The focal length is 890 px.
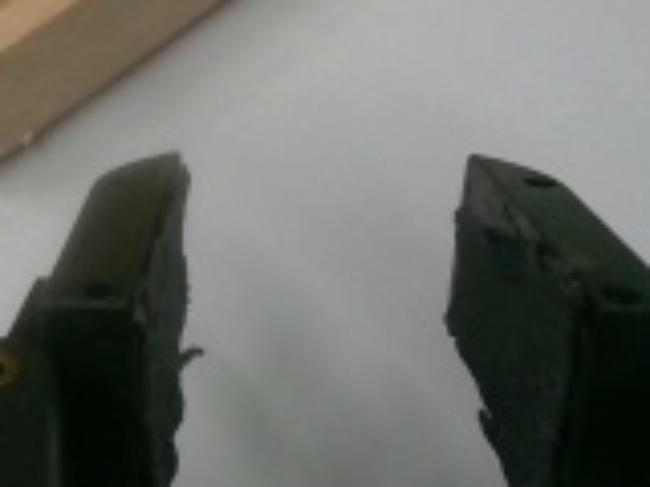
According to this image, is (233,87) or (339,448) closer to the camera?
(339,448)

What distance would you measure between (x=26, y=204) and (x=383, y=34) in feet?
0.274

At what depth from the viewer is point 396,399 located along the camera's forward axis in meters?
0.149

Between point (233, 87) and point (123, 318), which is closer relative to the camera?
point (123, 318)

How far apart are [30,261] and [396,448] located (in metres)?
0.074

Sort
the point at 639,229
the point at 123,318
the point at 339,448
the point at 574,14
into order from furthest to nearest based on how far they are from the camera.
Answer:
the point at 574,14, the point at 639,229, the point at 339,448, the point at 123,318

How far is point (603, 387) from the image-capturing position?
76 millimetres

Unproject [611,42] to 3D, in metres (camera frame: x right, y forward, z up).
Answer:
(0.059, 0.190, 0.042)

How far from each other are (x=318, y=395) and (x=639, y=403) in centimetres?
7.8

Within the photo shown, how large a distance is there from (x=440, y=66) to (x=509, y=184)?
9.6 centimetres

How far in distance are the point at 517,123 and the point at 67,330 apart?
125mm

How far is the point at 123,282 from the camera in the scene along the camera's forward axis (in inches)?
2.97

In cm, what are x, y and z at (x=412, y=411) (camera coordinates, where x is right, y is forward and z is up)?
(1.4, 14.8, -2.7)

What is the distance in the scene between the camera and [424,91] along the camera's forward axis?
182 mm

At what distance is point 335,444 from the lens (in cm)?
14.5

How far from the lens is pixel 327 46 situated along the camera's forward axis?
0.188 meters

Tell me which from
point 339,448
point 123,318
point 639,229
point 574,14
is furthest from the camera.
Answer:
point 574,14

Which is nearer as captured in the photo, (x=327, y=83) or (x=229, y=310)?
(x=229, y=310)

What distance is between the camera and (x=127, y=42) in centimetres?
17.2

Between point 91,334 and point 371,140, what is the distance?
0.364 ft

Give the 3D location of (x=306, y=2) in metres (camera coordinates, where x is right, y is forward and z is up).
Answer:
(-0.004, 0.195, 0.054)

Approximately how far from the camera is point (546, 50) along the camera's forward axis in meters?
0.189

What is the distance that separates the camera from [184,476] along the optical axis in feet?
0.464
